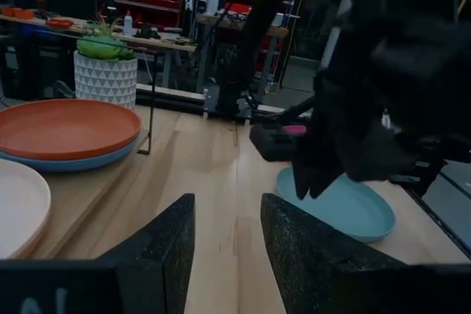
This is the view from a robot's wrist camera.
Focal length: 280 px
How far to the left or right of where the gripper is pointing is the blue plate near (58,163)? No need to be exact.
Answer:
left by 189 millimeters
